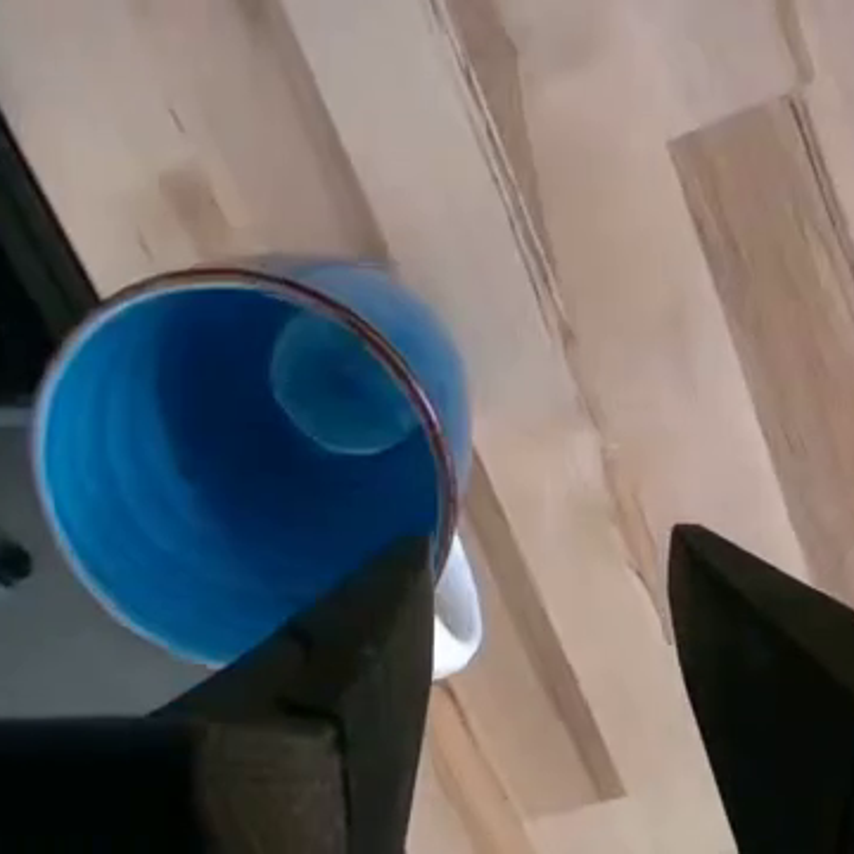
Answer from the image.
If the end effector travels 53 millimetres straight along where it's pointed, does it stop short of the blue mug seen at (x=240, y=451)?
yes
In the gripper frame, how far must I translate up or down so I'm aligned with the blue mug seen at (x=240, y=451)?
down: 31 millimetres
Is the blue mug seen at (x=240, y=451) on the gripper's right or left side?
left
